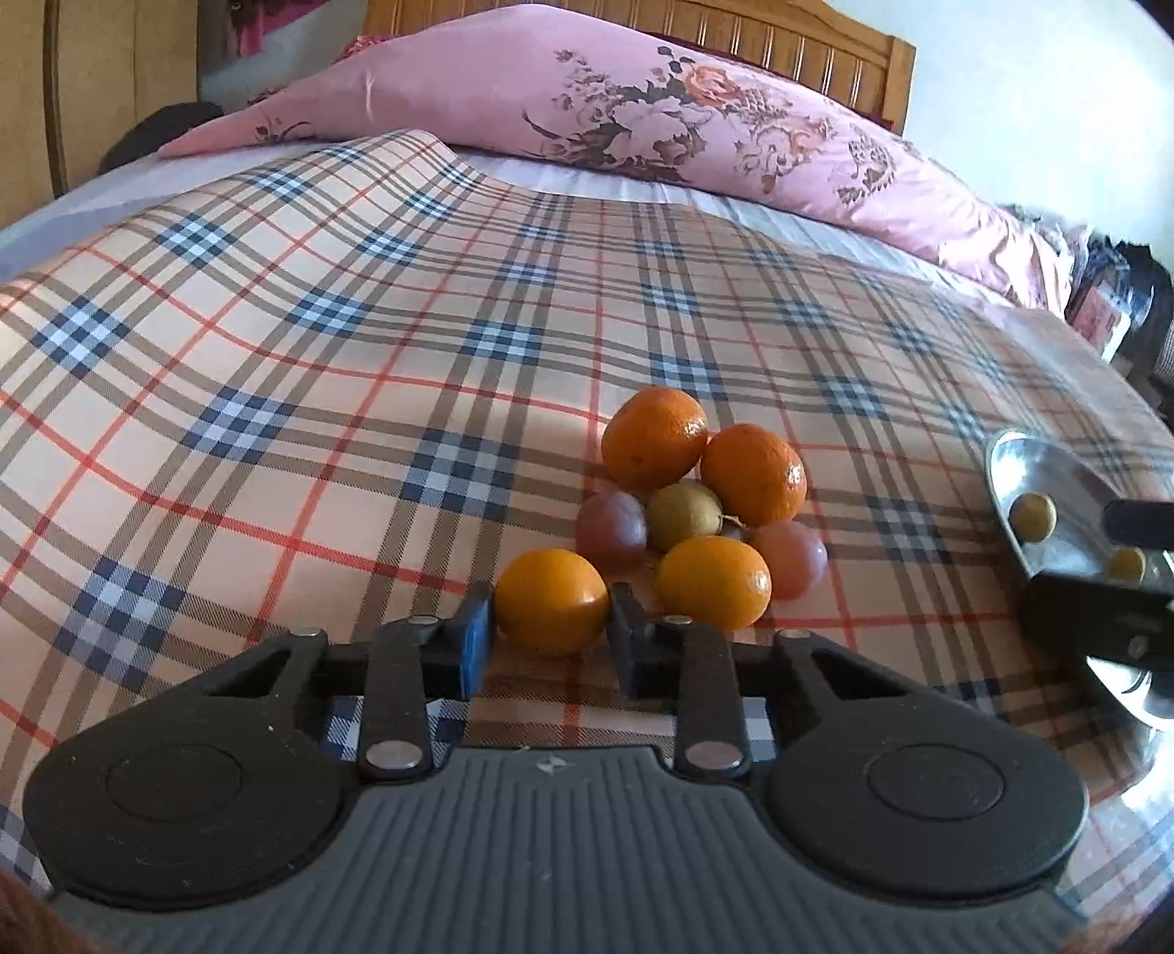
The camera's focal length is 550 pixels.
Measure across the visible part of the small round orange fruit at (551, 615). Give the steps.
Physical size ≈ 2.9 cm
Edge pixels: (551, 549), (551, 655)
Apparent size = 655 - 549 = 106 px
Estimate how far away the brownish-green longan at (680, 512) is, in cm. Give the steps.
Physical size ≈ 2.6 cm
Edge pixels: (647, 525), (717, 500)
Apparent size = √((717 - 647)² + (525 - 500)²) = 74 px
Depth = focal length × physical size / apparent size = 550 × 2.6 / 74 = 19.3 cm
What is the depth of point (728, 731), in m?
0.064
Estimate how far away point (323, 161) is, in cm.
36.0
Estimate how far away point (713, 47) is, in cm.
141.2
